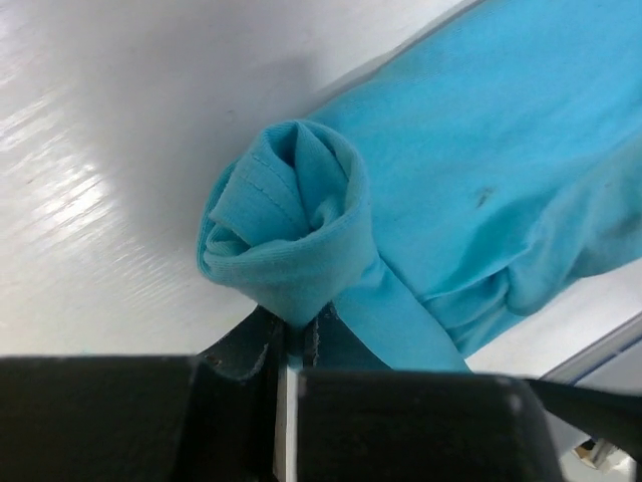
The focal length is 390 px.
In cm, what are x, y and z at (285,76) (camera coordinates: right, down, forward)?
(-1.0, -4.9, 11.4)

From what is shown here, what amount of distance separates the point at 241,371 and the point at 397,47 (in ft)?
0.347

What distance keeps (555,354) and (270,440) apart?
401 millimetres

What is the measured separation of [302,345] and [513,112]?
0.123 metres

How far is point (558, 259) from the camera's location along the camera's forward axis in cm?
21.6

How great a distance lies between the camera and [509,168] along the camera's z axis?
166 millimetres

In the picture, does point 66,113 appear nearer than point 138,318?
Yes

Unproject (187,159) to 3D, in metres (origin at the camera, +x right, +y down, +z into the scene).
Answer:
(-0.040, -0.025, 0.118)

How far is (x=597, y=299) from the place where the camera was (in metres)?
0.327

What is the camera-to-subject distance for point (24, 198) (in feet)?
0.349

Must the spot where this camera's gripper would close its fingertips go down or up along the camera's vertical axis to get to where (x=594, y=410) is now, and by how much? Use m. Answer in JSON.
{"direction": "down", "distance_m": 0.068}

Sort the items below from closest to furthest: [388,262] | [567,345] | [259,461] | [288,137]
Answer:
[259,461] < [288,137] < [388,262] < [567,345]

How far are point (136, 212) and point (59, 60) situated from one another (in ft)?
0.149

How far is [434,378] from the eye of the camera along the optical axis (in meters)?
0.033

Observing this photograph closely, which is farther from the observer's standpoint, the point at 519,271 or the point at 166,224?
the point at 519,271

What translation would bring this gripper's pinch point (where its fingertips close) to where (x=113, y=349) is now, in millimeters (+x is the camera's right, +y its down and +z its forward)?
(-75, 24, 4)

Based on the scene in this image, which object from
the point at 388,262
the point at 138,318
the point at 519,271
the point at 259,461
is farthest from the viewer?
the point at 519,271

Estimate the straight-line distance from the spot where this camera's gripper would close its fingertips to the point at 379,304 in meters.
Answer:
0.038

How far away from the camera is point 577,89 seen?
15.4 cm

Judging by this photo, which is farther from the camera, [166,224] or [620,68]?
[620,68]

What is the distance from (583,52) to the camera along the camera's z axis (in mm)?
145

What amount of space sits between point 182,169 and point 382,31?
0.073 m

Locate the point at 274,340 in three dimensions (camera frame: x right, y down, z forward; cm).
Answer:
(-1.0, 2.2, 8.8)

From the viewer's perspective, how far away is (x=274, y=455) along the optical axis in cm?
6.9

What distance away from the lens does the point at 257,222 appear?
113 mm

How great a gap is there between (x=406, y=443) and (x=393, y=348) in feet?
0.468

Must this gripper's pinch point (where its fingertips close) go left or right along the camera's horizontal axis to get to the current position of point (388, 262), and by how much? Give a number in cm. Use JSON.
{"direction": "right", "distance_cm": 3.6}
